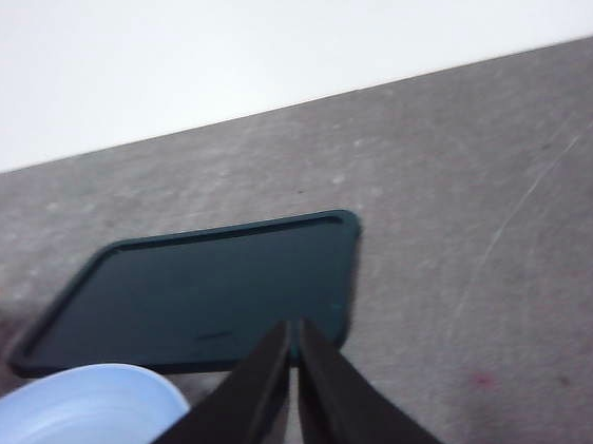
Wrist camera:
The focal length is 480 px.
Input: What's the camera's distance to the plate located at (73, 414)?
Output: roughly 30.9 cm
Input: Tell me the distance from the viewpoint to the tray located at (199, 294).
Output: roughly 36.7 cm
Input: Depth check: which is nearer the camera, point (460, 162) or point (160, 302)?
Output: point (160, 302)
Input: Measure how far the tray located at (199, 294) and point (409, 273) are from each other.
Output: roughly 15.8 cm
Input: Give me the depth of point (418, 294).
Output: roughly 31.3 cm
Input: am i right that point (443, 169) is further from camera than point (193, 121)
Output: no
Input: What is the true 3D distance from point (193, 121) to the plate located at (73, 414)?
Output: roughly 54.4 cm
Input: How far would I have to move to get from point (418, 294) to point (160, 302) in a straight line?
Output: roughly 19.6 cm
